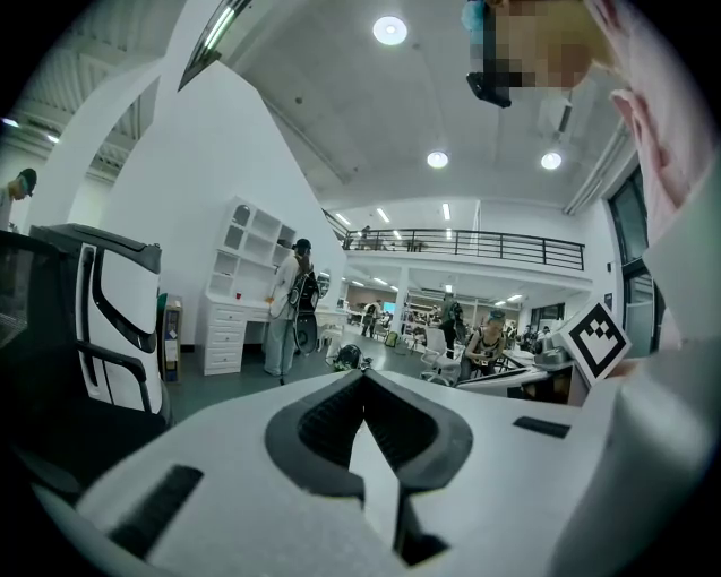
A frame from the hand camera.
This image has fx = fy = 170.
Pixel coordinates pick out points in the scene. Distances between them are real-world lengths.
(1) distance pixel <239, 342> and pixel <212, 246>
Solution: 3.7 feet
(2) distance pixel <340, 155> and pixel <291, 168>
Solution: 13.5 feet
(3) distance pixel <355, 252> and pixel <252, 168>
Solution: 13.3 feet
